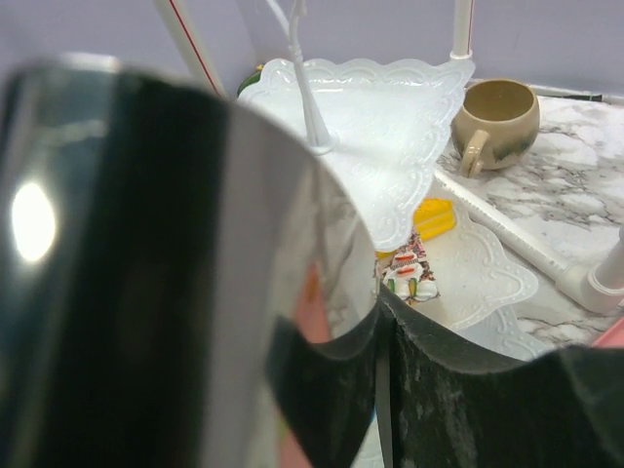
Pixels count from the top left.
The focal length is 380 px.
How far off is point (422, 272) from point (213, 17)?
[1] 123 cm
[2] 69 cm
[2] 69 cm
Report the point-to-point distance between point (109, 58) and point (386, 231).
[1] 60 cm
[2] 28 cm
[1] 60 cm
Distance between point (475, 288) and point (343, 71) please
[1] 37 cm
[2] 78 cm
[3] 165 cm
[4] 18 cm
[4] 18 cm
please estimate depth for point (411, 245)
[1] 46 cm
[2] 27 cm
[2] 27 cm
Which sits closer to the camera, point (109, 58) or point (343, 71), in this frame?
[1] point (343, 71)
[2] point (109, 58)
[1] point (343, 71)
